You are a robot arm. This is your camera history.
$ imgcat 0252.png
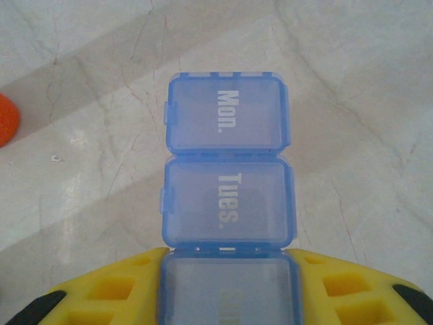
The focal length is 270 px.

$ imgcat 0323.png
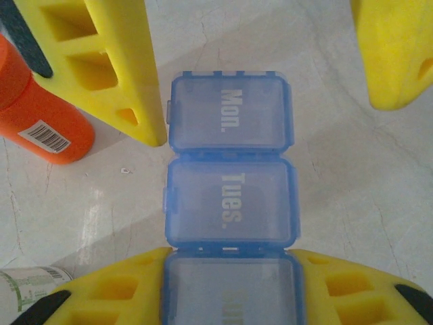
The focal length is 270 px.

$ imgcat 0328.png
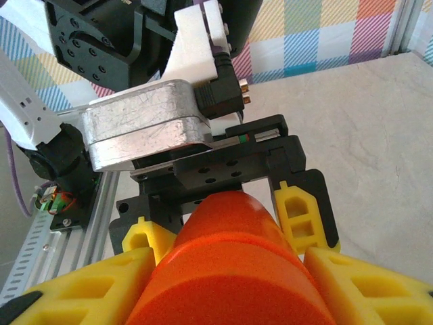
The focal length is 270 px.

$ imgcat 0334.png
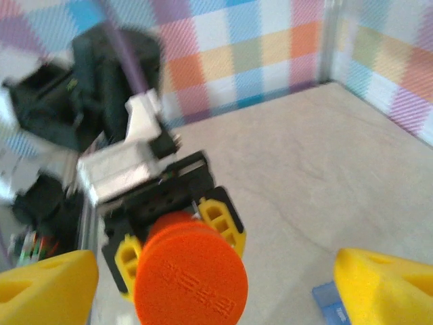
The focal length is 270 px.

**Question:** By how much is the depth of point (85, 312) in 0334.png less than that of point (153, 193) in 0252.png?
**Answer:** 115 mm

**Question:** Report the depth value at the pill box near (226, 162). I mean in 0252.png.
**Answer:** 80 mm

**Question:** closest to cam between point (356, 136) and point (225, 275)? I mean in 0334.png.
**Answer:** Point (225, 275)

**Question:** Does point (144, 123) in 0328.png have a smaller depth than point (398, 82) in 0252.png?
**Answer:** Yes

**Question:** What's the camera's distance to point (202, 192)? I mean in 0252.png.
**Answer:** 77 mm

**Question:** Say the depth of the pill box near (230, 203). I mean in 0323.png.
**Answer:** 76 mm

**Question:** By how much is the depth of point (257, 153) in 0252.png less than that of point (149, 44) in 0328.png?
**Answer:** 87 mm

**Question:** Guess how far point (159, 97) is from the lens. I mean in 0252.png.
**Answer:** 223 mm

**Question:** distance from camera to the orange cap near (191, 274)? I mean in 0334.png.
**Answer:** 117 mm

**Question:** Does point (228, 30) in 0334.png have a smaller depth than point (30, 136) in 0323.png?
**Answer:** No

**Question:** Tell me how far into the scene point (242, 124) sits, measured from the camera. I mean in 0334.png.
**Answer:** 713 mm

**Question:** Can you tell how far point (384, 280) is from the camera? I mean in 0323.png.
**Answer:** 63 mm

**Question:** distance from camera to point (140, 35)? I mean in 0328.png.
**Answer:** 163 mm

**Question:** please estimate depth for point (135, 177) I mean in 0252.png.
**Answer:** 203 mm

